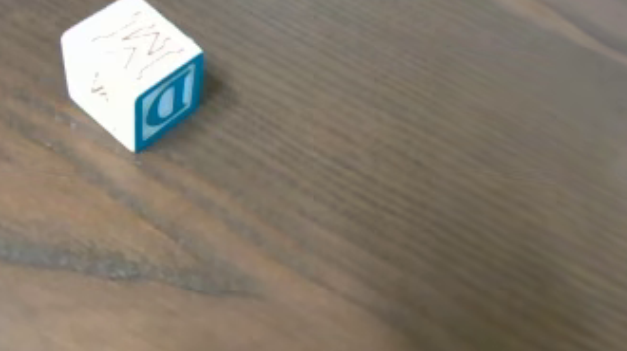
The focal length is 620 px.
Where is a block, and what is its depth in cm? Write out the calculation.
Location: (133, 61)
Edges: (84, 22), (181, 118)
Size in pixels = sqrt((181 - 84)^2 + (118 - 22)^2) = 136 px
Physical size ≈ 4.1 cm
Distance from the camera = focal length * physical size / size in pixels = 620 * 4.1 / 136 = 18.7 cm
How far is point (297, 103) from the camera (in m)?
0.23
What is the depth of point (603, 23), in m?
0.29
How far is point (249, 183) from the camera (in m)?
0.21
